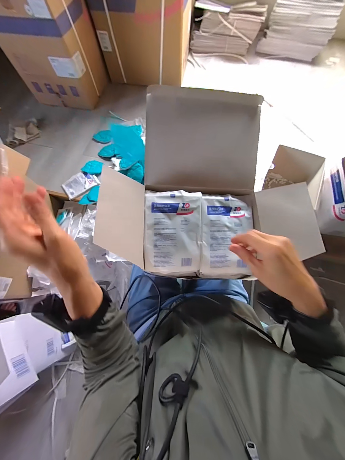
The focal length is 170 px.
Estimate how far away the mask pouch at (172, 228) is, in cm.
38.1
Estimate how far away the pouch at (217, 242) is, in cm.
39.8
